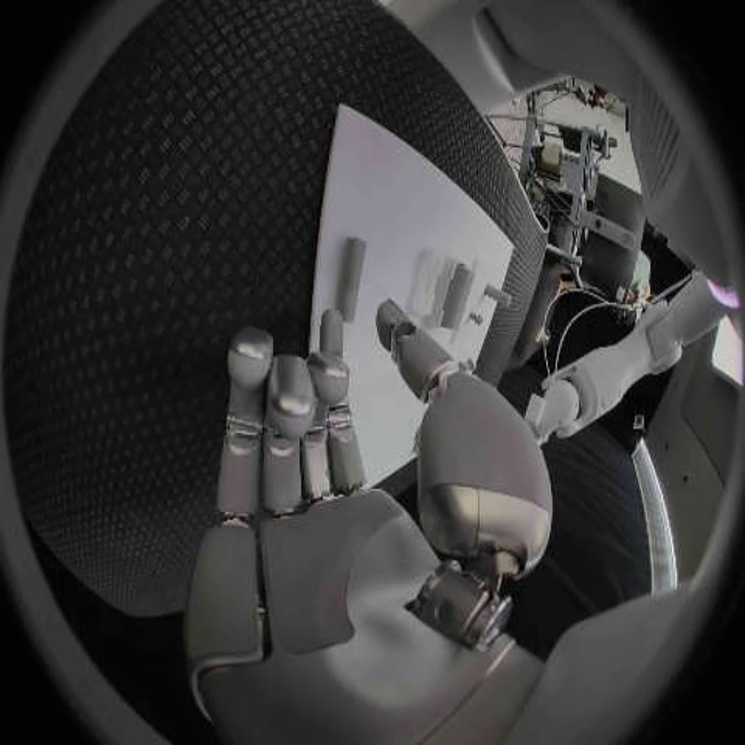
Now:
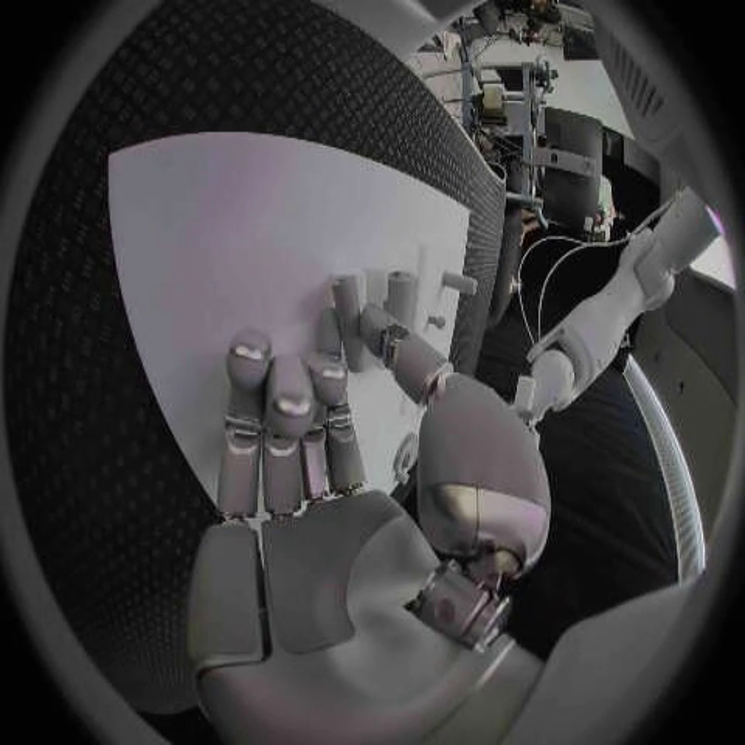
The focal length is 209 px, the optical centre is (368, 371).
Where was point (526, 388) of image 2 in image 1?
[536, 407]
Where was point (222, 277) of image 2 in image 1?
[372, 211]
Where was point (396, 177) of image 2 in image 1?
[469, 201]
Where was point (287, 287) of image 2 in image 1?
[400, 239]
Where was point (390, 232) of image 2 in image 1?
[459, 236]
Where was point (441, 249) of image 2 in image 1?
[488, 265]
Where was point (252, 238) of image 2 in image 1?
[392, 199]
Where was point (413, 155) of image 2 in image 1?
[482, 190]
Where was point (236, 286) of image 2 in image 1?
[377, 221]
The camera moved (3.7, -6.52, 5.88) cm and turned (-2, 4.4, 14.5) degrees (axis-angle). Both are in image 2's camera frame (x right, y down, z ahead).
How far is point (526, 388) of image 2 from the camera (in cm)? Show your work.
Match in image 1: (536, 407)
Lens distortion: too large to triangulate
Depth ≈ 30.1 cm
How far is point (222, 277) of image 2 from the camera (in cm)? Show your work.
Match in image 1: (372, 211)
Lens distortion: too large to triangulate
Depth ≈ 8.2 cm
